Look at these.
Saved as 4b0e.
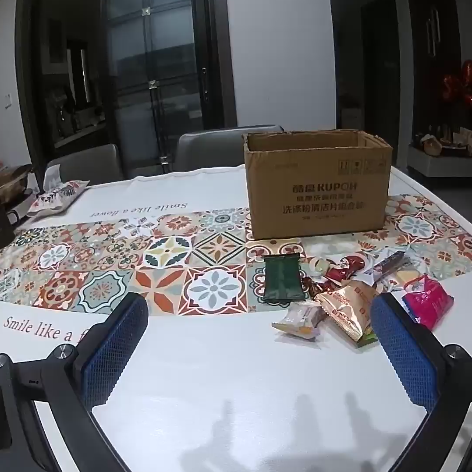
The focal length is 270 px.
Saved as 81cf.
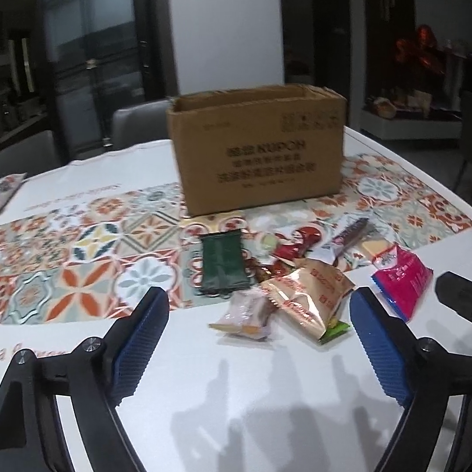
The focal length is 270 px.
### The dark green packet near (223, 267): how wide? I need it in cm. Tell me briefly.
4.7 centimeters

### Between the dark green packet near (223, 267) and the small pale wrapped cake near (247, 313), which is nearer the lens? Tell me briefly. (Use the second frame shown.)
Should be the small pale wrapped cake.

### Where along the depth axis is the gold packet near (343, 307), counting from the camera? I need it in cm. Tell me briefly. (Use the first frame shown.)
Approximately 26.2 centimeters.

